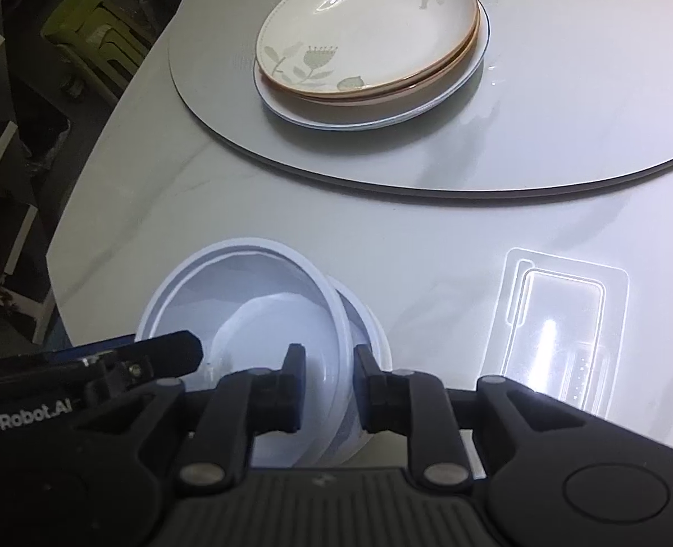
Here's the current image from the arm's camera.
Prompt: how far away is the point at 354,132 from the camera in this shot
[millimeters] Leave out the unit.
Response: 317

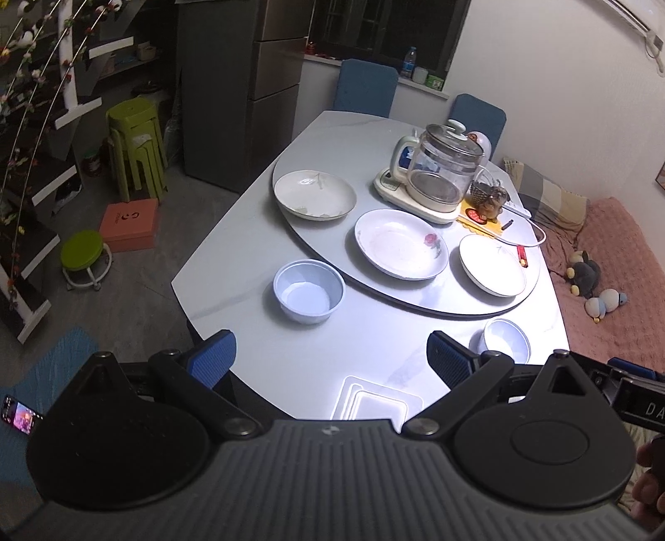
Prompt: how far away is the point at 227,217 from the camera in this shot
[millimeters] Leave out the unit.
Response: 666

